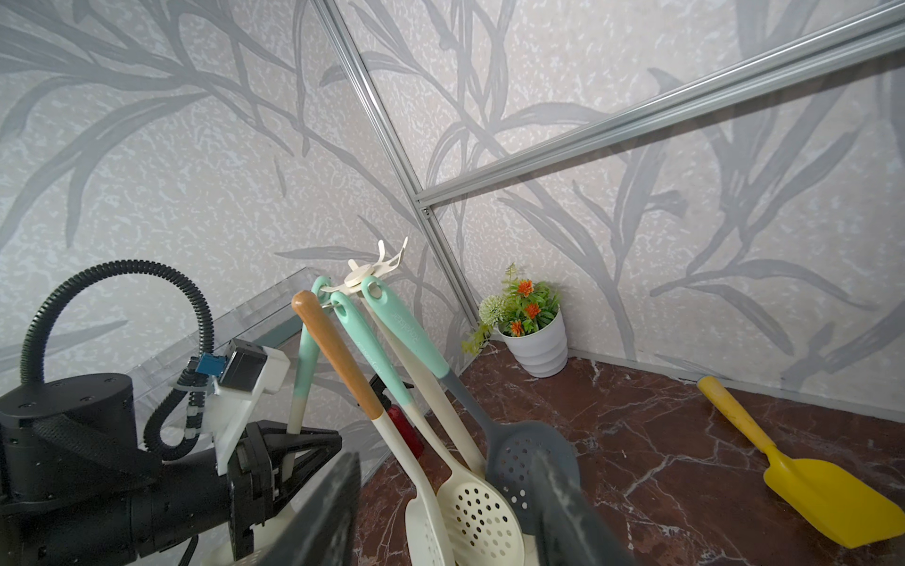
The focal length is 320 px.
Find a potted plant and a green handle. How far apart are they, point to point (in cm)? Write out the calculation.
Potted plant: at (523, 311), depth ≈ 60.0 cm
Green handle: at (388, 305), depth ≈ 25.6 cm
Offset across the image ≈ 19.9 cm
Depth offset = 60.0 - 25.6 = 34.4 cm
Distance = √(offset across the image² + depth offset²) = √(19.9² + 34.4²) = 39.7 cm
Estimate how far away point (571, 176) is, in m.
0.501
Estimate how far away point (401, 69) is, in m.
0.626
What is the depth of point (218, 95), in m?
0.565
